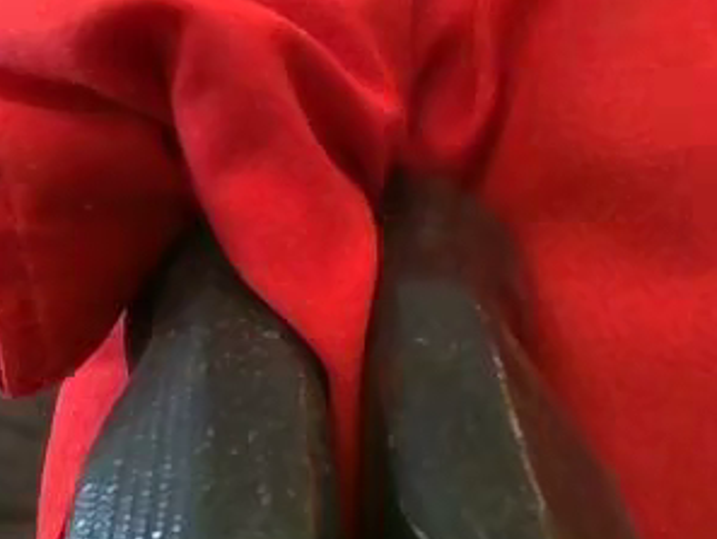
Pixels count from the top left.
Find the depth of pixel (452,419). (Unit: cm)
6.0
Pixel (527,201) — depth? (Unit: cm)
9.8
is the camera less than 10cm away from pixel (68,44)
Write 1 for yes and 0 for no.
1
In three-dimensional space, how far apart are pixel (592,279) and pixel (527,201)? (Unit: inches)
0.4
